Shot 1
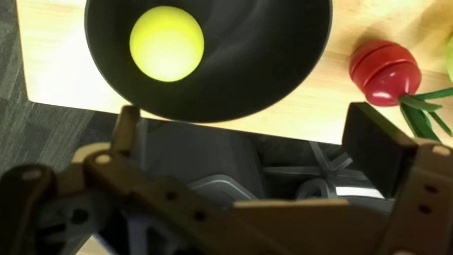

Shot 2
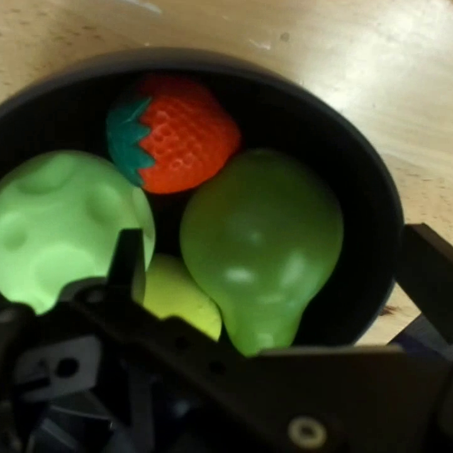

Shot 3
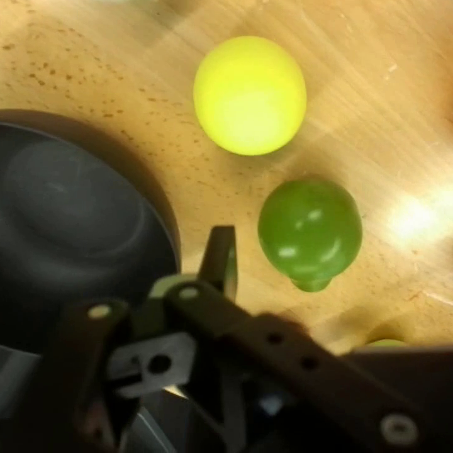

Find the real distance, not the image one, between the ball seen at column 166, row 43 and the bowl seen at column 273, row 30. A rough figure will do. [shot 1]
The distance separating the ball seen at column 166, row 43 and the bowl seen at column 273, row 30 is roughly 93 millimetres.
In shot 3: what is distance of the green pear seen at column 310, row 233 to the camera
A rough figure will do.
The z-distance from the camera to the green pear seen at column 310, row 233 is 254 millimetres.
